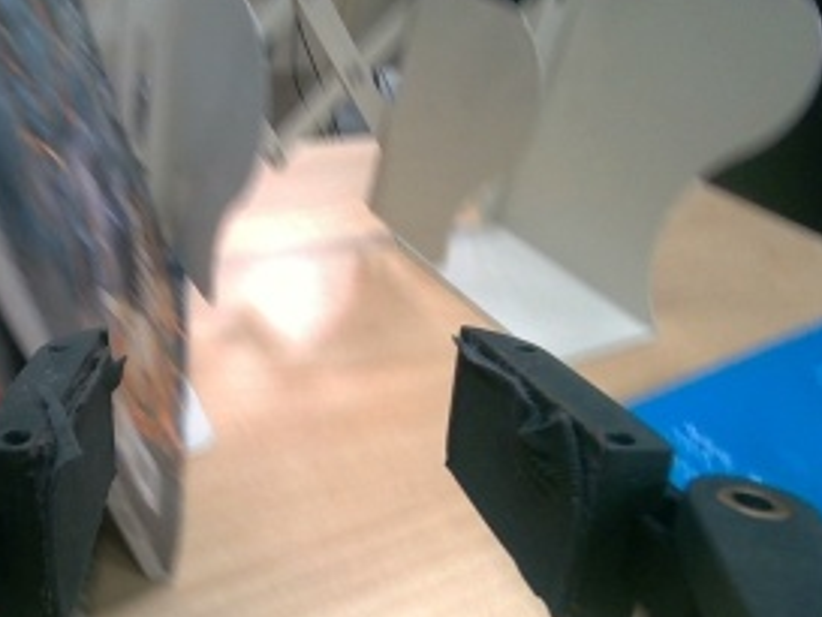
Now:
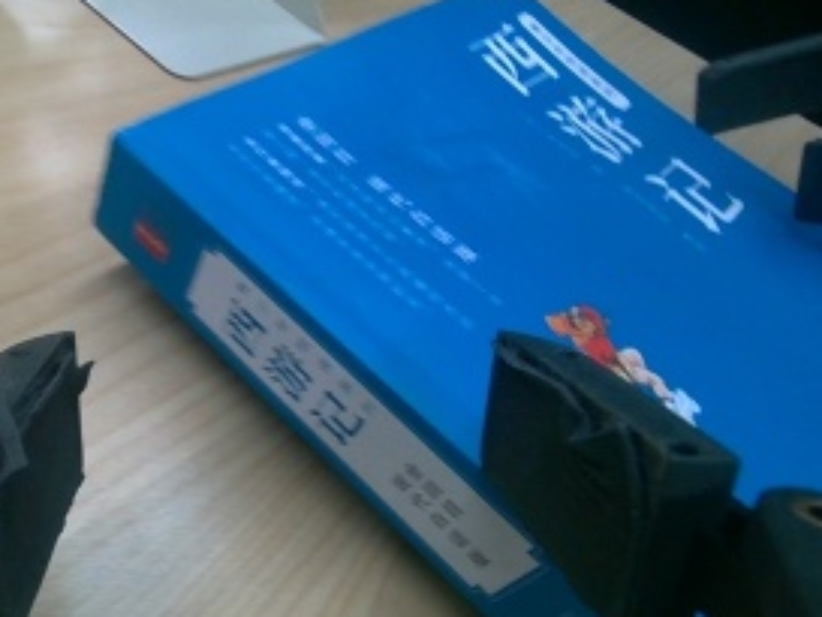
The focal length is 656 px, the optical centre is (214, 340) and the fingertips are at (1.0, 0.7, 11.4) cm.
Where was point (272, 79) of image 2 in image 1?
[665, 400]
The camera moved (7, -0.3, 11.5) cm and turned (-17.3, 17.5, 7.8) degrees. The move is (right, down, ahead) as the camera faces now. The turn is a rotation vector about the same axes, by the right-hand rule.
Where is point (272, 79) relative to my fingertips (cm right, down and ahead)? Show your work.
In image 1: (665, 400)
Lens distortion: small
Without the rotation = (665, 400) rotated by (17.3, -17.5, -7.8) degrees = (413, 162)
Disparity in x = 413 - 272 = 141 px
Pixels from centre = 413 - 214 = 199 px
Depth = (focal length * move right - pixels from centre * move ahead) / disparity = (656 * 7 - 199 * 11.5) / 141 = (4592 - 2288.5) / 141 = 2303.5 / 141 = 16.3 cm
Right of the camera = (x - centre x) * depth / focal length = (272 - 214) * 16.3 / 656 = 1.4 cm
Down from the camera = (y - centre y) * depth / focal length = (79 - 340) * 16.3 / 656 = -6.5 cm
Offset = (right, down, depth) - fingertips = (1.4, -6.5, 16.3) - (1.0, 0.7, 11.4) = (0.4, -7.2, 4.9) cm
Between the fingers? no
